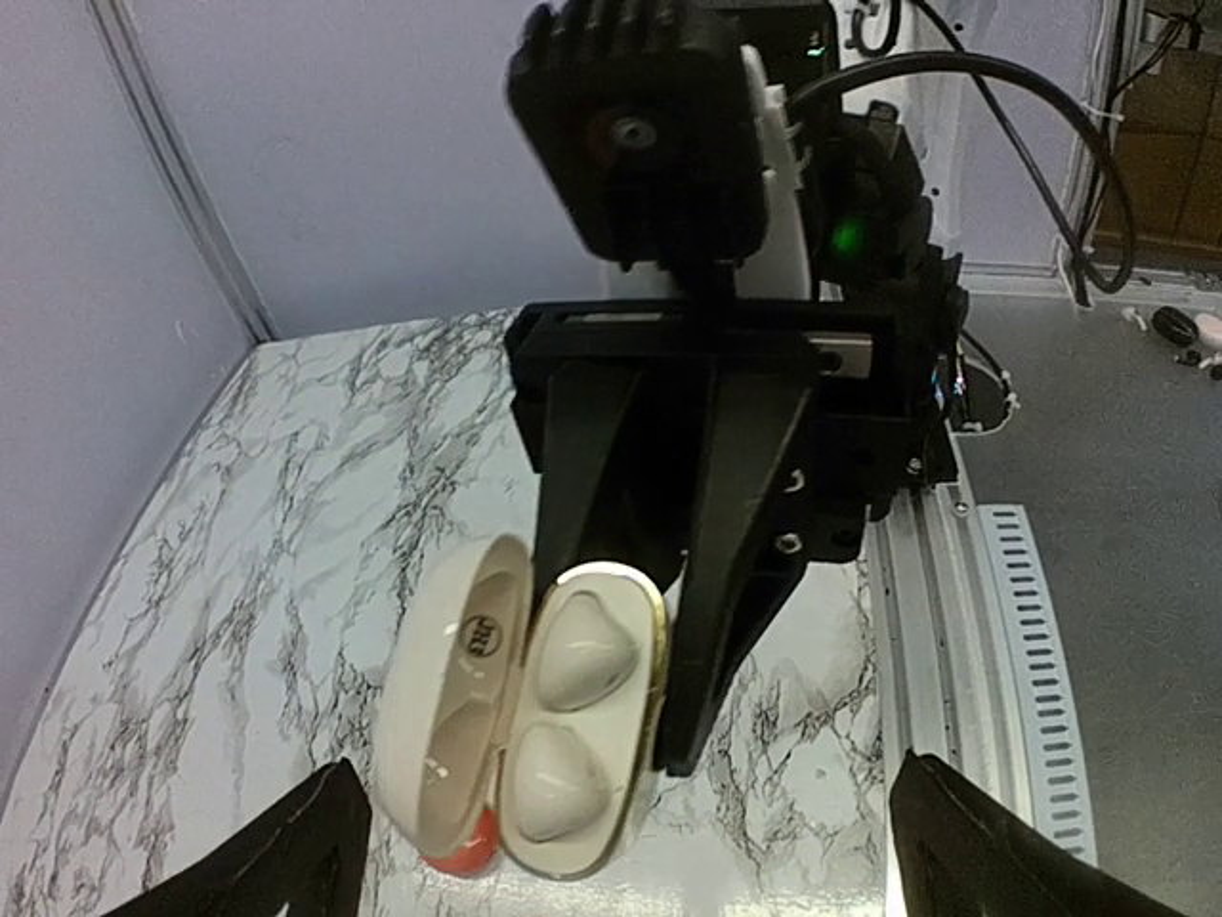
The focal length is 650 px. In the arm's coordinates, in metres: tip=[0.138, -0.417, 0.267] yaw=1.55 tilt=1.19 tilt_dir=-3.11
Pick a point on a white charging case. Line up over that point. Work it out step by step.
White charging case: pixel (461, 707)
Spot straight below the gripper: (628, 807)
Offset right in the picture ≈ -0.023 m
Offset up in the picture ≈ 0.013 m
Picture right, in the arm's axes = (cos(yaw), sin(yaw)) = (cos(1.55), sin(1.55)) = (0.021, 1.000)
Picture up, in the arm's axes = (-sin(yaw), cos(yaw)) = (-1.000, 0.021)
Move = offset right × picture right + offset up × picture up = -0.023 × (0.021, 1.000) + 0.013 × (-1.000, 0.021) = (-0.013, -0.023) m
Goal = tip + move = (0.138, -0.417) + (-0.013, -0.023) = (0.125, -0.440) m
Length of the move = √((-0.013)² + (-0.023)²) = 0.026 m
Lined up before the move (within 0.02 m)? 0.026 ≥ 0.02, so no
